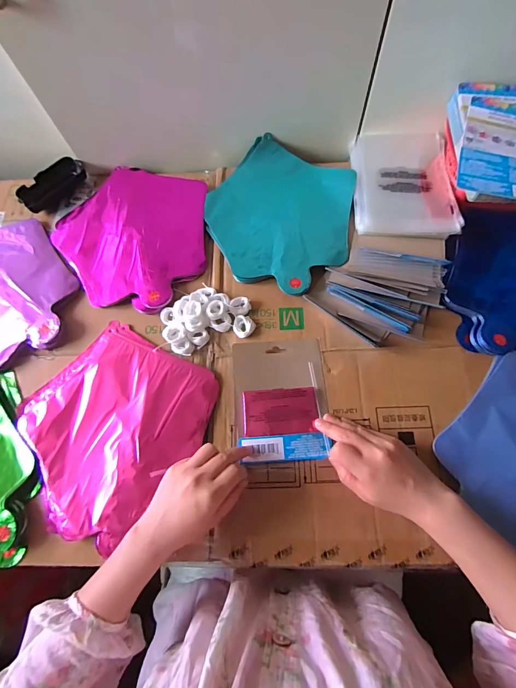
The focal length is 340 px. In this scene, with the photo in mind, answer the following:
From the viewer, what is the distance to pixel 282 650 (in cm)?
28.7

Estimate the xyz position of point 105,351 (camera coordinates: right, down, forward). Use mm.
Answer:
(-206, 10, 461)

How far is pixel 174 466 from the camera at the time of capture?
1.233ft

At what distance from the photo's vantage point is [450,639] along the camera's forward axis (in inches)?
20.77

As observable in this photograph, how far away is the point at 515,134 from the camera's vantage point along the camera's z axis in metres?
0.43

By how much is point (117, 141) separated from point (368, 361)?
0.51m

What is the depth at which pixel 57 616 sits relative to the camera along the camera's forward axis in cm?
31.3

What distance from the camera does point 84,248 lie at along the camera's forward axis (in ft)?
1.70

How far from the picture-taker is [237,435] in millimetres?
425

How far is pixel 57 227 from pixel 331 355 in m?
0.48

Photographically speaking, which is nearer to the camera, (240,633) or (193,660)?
(193,660)

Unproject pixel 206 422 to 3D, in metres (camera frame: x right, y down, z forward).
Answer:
(-0.065, 0.099, 0.428)

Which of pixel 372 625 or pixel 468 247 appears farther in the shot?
pixel 468 247

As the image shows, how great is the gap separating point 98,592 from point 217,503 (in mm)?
137

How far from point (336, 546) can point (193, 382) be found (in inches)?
10.00

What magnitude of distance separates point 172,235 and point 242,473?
0.36 m

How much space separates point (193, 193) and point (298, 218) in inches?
6.89

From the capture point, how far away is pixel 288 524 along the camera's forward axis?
39.6 centimetres

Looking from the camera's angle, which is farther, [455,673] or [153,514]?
[455,673]

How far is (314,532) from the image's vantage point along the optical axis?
0.39 m

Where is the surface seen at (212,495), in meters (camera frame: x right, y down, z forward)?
(-0.046, 0.152, 0.342)

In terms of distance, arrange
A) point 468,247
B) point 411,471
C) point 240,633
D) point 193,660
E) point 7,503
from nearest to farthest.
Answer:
point 193,660, point 240,633, point 411,471, point 7,503, point 468,247

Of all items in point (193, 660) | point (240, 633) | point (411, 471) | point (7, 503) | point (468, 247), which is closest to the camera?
point (193, 660)
